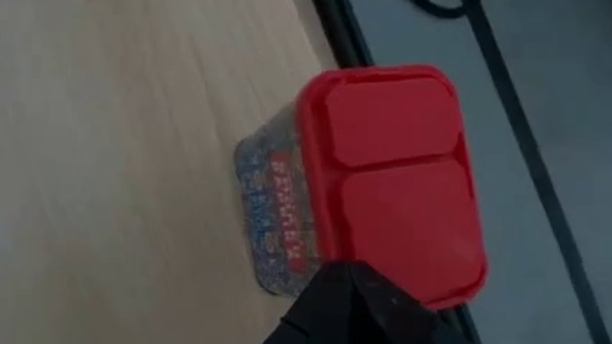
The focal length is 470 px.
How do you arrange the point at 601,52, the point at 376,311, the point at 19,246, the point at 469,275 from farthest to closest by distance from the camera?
the point at 601,52, the point at 19,246, the point at 469,275, the point at 376,311

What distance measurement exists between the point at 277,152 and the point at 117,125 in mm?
66

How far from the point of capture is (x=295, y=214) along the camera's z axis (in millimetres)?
137

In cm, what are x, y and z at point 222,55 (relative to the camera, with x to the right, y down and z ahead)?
(-3.3, -4.6, 18.8)

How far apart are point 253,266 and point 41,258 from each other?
0.242ft

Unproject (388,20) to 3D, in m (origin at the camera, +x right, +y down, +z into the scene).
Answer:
(0.230, -0.421, 1.339)

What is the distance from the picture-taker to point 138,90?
175 mm

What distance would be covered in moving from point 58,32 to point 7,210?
0.07 m

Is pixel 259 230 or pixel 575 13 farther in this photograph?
pixel 575 13

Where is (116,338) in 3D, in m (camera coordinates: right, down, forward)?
(-0.066, 0.058, 0.159)

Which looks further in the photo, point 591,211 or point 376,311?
point 591,211

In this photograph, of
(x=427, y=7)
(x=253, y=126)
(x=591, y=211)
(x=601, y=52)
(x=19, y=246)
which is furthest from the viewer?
(x=601, y=52)

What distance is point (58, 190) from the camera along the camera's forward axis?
160mm

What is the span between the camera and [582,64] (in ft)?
5.21

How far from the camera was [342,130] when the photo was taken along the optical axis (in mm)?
121

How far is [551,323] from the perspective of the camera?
1399mm

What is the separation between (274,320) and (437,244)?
8.2cm

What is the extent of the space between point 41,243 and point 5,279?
1.6 cm

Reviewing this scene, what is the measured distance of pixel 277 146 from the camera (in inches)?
5.66

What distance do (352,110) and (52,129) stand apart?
108mm

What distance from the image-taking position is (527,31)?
151.9 centimetres

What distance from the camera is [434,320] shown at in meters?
0.07
